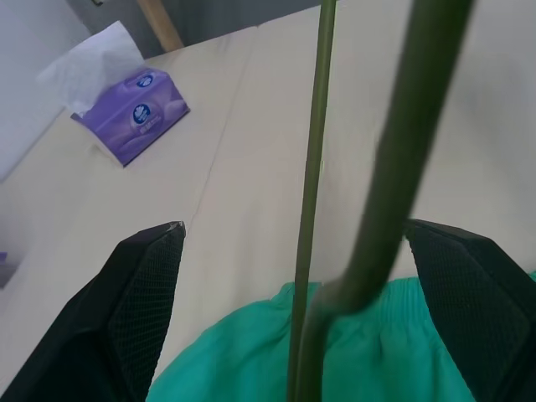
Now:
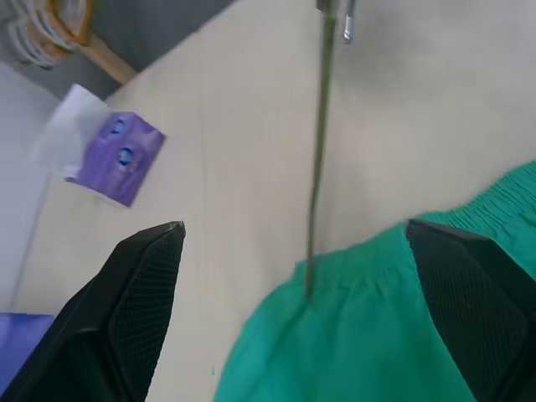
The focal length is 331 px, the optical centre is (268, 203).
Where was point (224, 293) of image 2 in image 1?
[191, 290]
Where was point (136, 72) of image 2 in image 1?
[184, 46]
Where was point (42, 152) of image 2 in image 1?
[56, 77]
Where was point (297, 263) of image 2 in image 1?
[285, 285]
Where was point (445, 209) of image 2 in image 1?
hidden
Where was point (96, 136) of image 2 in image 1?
[120, 82]
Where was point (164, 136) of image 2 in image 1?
[188, 110]
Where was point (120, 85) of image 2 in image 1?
[163, 51]
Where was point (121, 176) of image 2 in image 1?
[129, 132]
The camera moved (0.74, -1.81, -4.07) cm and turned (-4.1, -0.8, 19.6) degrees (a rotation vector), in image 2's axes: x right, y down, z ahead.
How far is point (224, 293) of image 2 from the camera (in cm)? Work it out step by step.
In image 1: (191, 290)
Lens distortion: small
Without the rotation = (191, 290) rotated by (4.1, 0.8, -19.6) degrees = (226, 285)
Shift in y = 285 - 293 = -8 px, too small to triangulate
Depth ~ 30.5 cm
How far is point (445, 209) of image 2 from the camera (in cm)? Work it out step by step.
In image 1: hidden, so can't triangulate
Depth ~ 23.3 cm
